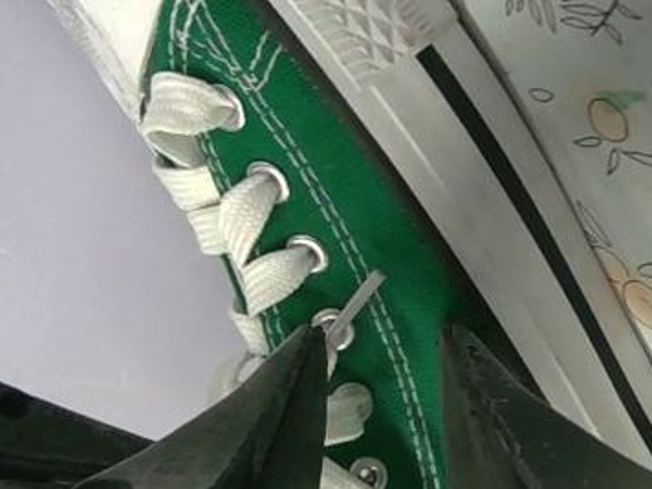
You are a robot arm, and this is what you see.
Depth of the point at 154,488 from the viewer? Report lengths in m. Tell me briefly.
It's roughly 0.075 meters from the lens.
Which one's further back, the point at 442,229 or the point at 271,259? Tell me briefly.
The point at 271,259 lies farther out.
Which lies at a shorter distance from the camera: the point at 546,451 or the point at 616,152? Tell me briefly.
the point at 546,451
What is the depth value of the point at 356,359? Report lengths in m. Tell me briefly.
Depth: 0.172 meters.
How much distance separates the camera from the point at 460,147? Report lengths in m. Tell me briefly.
Depth: 0.134 meters.
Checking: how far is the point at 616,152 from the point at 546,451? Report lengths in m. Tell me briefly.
It's about 0.058 meters.
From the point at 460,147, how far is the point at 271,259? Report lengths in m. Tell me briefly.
Roughly 0.050 meters.
